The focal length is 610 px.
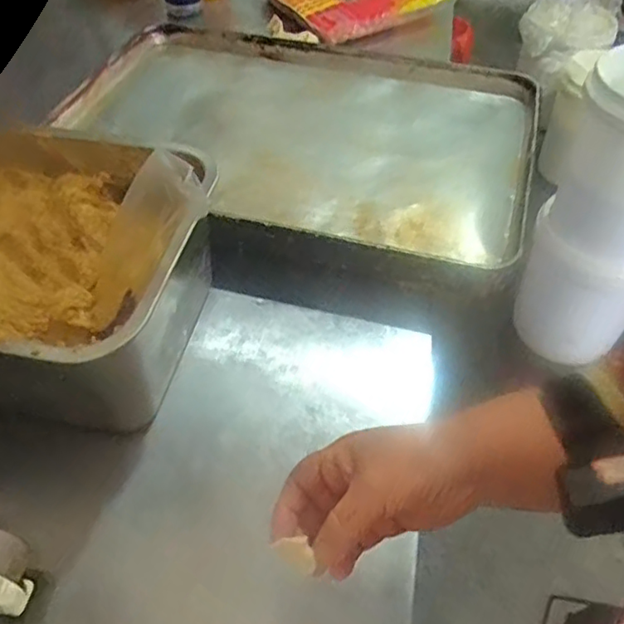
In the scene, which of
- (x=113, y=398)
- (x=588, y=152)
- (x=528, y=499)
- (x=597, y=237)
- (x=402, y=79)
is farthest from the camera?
(x=597, y=237)

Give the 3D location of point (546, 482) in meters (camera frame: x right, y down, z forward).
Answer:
(0.134, 0.098, 0.347)

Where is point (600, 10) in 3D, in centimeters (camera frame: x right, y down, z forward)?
(90.9, -95.1, 191.2)

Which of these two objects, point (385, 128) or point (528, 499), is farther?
point (385, 128)

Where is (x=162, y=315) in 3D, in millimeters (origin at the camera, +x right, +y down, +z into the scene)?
(-132, 3, 536)

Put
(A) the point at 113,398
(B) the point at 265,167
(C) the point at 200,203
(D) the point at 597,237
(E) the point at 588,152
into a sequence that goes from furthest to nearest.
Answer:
1. (D) the point at 597,237
2. (E) the point at 588,152
3. (B) the point at 265,167
4. (A) the point at 113,398
5. (C) the point at 200,203

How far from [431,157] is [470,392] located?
0.974ft

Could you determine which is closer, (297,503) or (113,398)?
(297,503)

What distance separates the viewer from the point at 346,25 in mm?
991

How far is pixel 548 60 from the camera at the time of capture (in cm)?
188.5

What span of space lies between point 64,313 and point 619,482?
0.44 meters

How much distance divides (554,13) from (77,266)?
6.274 feet

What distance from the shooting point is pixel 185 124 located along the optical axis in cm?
84.3

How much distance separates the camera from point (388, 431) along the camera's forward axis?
366 mm

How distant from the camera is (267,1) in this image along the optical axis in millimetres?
1094

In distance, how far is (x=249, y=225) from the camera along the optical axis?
0.64m

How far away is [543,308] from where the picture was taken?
1472mm

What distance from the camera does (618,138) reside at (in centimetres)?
110.2

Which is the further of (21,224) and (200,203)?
(21,224)

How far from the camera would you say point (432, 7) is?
982mm

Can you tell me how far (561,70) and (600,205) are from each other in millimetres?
750

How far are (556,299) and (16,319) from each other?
4.104 feet

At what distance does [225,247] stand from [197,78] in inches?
14.35
